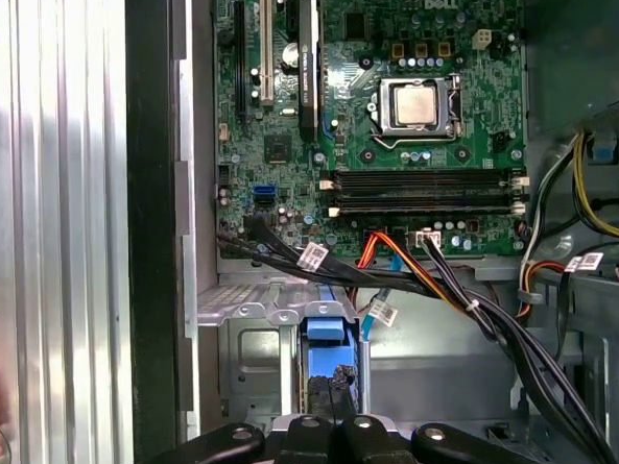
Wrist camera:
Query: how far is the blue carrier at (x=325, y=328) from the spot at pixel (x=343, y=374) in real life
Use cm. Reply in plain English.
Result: The distance from the spot at pixel (x=343, y=374) to the blue carrier at (x=325, y=328) is 2.2 cm.
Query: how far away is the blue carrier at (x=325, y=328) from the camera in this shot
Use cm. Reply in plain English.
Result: In camera coordinates, the blue carrier at (x=325, y=328) has a depth of 18.2 cm.
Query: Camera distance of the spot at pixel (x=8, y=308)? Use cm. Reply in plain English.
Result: The depth of the spot at pixel (x=8, y=308) is 34.2 cm.
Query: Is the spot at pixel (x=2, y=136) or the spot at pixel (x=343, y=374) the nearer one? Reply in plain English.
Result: Weighing the spot at pixel (x=2, y=136) against the spot at pixel (x=343, y=374) for camera distance, the nearer is the spot at pixel (x=343, y=374).
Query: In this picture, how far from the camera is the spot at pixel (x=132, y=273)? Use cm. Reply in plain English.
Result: Measured from the camera, the spot at pixel (x=132, y=273) is 17.0 cm away.
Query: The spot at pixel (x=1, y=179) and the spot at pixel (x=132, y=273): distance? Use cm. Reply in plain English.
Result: The segment joining the spot at pixel (x=1, y=179) and the spot at pixel (x=132, y=273) has a length of 26.2 cm.
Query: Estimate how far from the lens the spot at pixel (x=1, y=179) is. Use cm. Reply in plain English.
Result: The estimated depth of the spot at pixel (x=1, y=179) from the camera is 34.2 cm.
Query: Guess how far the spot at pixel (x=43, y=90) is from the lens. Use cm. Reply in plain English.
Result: The spot at pixel (x=43, y=90) is at a depth of 34.3 cm.
